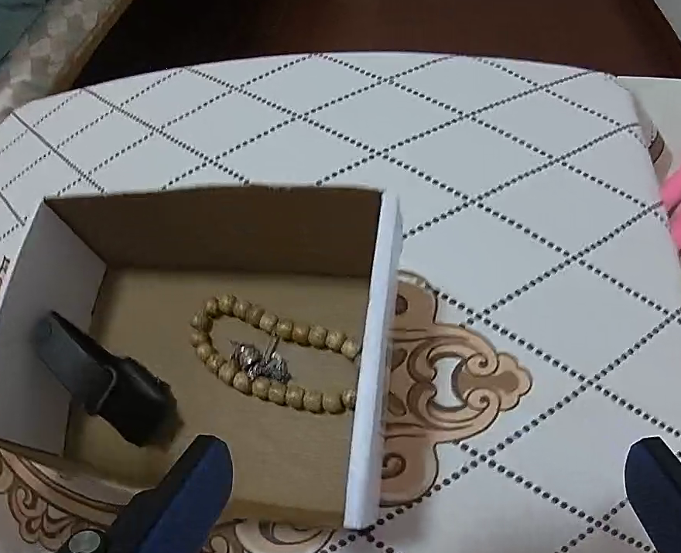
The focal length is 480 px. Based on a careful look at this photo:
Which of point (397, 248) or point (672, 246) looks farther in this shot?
point (672, 246)

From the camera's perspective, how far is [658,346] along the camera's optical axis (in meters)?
0.200

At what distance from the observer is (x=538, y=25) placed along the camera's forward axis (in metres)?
1.012

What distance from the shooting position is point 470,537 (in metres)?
0.178

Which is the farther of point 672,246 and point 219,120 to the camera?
point 219,120

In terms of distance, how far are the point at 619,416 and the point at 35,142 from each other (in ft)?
1.535

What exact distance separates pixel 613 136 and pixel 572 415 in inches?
7.30

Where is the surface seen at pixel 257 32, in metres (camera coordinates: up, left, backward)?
(0.623, 0.235, -1.103)

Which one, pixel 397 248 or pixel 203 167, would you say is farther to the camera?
pixel 203 167

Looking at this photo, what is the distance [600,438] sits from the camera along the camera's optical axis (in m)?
0.187

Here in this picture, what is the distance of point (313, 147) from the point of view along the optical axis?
28.6 centimetres

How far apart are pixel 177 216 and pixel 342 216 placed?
0.078 metres

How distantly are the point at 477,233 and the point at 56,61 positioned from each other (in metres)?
0.551

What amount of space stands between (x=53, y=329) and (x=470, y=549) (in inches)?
8.24

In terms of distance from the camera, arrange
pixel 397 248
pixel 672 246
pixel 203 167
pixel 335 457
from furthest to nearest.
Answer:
pixel 203 167 → pixel 672 246 → pixel 335 457 → pixel 397 248

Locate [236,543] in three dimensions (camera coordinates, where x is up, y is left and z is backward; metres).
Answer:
(-0.119, 0.052, -0.191)

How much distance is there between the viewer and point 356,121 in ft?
0.957

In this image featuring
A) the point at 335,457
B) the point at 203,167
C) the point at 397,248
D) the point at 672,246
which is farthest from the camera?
the point at 203,167

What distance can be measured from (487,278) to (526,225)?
1.58 inches

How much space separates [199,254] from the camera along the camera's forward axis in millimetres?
237

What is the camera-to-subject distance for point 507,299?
22.5 cm

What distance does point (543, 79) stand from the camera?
293mm

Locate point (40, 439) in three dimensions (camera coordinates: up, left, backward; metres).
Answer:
(-0.078, 0.159, -0.201)
